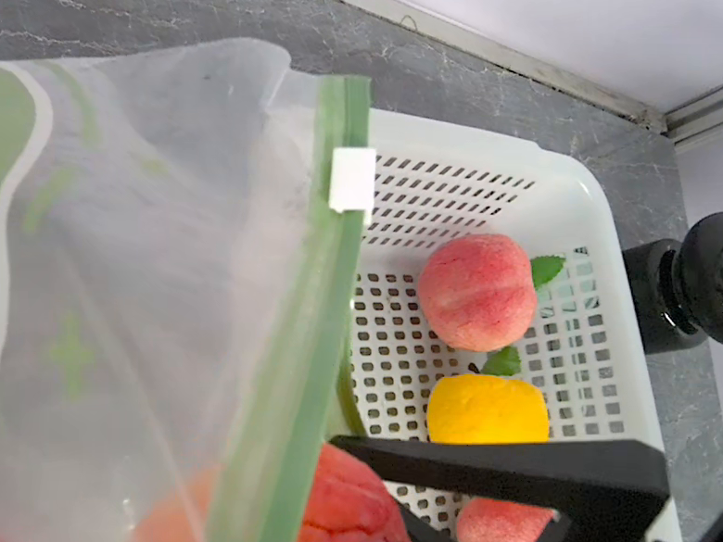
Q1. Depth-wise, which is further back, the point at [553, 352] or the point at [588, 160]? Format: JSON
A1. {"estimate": "point at [588, 160]"}

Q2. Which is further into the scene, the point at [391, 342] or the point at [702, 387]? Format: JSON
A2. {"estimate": "point at [702, 387]"}

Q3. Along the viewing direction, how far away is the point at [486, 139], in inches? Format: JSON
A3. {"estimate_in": 14.8}

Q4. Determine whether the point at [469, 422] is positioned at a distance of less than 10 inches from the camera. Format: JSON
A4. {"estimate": false}

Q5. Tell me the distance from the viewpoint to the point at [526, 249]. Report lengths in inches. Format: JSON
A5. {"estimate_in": 17.7}

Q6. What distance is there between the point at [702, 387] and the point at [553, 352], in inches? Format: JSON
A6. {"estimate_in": 12.7}

